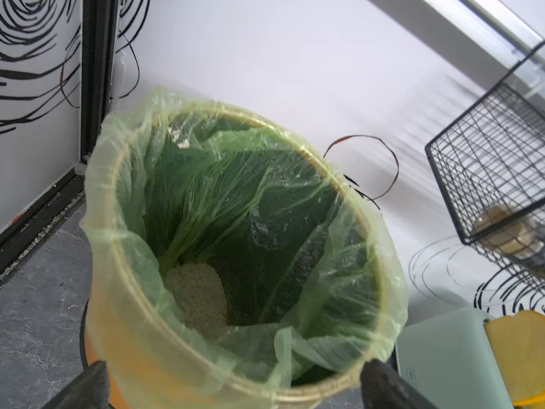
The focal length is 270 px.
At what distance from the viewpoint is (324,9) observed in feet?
1.098

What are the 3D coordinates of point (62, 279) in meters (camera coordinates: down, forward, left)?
(0.092, 0.316, 0.275)

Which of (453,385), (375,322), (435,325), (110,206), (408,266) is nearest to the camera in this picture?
(110,206)

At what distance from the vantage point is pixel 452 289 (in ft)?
1.921

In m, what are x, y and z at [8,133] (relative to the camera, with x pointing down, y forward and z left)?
(-0.079, 0.284, 0.314)

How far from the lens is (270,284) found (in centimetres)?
35.3

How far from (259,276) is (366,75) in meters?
0.280

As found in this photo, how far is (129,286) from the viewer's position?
0.117 meters

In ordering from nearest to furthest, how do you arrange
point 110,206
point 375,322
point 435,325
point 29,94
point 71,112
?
point 110,206 < point 375,322 < point 29,94 < point 71,112 < point 435,325

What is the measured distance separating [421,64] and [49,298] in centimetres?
52.4

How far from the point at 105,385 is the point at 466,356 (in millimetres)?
541

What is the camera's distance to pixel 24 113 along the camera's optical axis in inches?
11.54

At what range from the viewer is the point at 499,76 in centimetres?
35.0

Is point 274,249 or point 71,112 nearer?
point 274,249

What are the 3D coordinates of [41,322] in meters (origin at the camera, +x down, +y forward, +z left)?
(0.131, 0.281, 0.273)

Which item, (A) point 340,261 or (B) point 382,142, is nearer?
(A) point 340,261

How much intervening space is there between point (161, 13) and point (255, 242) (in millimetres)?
317

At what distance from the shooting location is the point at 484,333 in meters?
0.471

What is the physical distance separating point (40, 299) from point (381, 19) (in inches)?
19.95

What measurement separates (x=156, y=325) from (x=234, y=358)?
0.139ft

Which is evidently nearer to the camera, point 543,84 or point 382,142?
point 543,84

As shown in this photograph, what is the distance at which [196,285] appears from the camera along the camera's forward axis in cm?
37.0

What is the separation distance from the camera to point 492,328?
47.9cm
